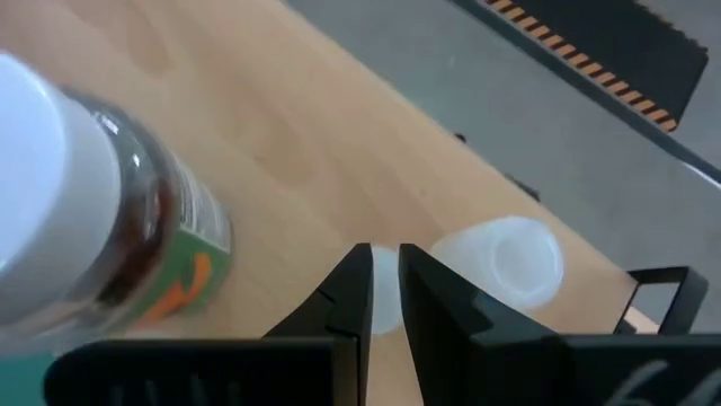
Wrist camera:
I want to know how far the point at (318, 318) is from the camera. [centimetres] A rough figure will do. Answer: Roughly 6 cm.
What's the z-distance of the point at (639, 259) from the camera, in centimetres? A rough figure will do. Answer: Approximately 128 cm.
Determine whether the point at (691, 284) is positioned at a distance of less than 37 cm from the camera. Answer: yes
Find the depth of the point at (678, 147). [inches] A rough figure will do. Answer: 57 in from the camera.
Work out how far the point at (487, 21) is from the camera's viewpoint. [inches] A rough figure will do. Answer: Approximately 58 in.
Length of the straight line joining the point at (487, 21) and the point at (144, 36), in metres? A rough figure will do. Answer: It's about 1.57 m.
